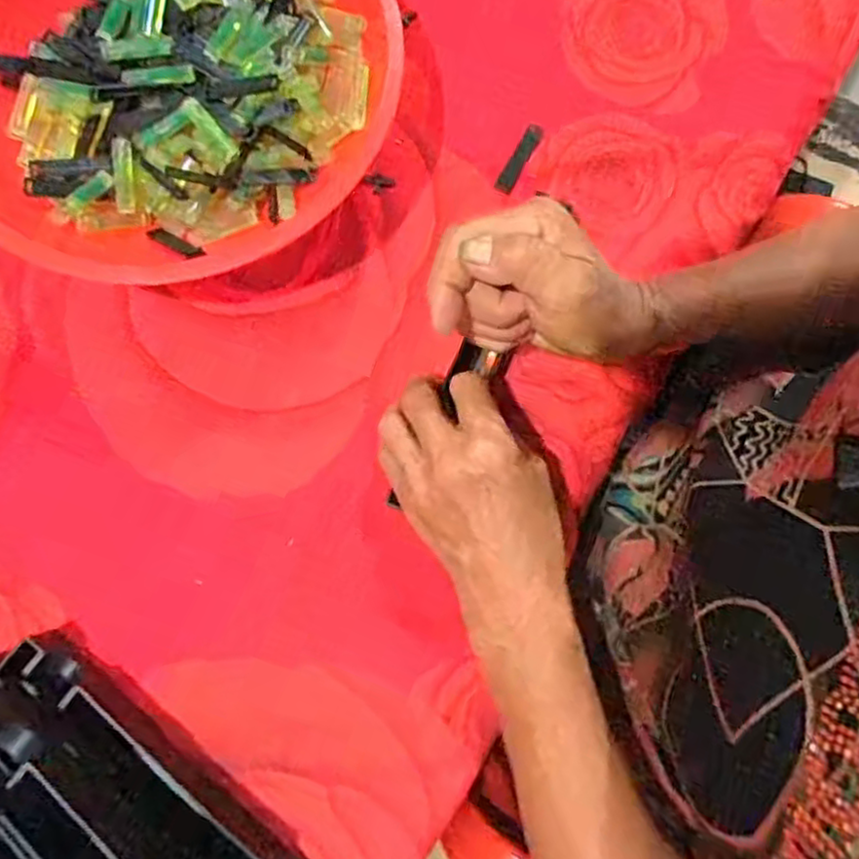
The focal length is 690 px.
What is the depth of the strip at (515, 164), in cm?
42.5
